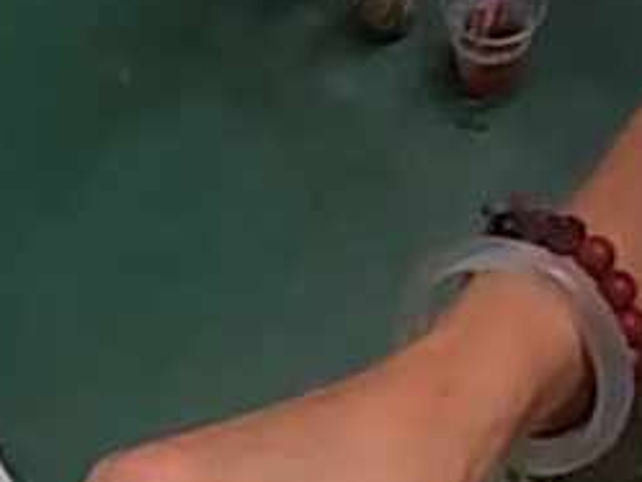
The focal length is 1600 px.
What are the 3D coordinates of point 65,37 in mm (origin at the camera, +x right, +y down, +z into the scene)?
(-259, -206, 1613)

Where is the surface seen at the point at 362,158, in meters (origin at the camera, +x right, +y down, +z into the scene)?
(0.038, -0.076, 1.464)

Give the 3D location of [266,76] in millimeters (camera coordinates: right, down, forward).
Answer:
(-50, -154, 1483)

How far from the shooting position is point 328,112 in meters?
1.475

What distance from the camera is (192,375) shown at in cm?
138.3

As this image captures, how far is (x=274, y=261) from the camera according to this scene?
4.680 ft

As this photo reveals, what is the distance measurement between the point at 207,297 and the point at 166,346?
0.057 meters

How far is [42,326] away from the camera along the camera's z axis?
4.519ft

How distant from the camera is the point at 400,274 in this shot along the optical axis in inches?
56.48

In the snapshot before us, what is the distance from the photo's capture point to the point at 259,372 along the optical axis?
1389mm

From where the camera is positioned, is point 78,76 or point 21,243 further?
point 78,76

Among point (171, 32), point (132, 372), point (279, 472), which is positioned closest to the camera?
point (279, 472)

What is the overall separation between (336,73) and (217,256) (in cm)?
20.7

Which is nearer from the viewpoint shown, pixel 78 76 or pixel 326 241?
pixel 326 241

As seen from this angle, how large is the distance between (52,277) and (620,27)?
1.858 ft

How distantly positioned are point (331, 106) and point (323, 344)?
22.5 centimetres

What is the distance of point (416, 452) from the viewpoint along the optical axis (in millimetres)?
342

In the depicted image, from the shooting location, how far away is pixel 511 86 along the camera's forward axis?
1467 millimetres

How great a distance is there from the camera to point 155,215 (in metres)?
1.437

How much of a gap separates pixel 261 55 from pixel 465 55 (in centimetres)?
19.2

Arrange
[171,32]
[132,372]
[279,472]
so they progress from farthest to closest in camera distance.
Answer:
[171,32], [132,372], [279,472]

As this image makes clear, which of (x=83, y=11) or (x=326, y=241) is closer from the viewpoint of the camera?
(x=326, y=241)

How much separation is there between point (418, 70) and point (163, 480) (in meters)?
1.183
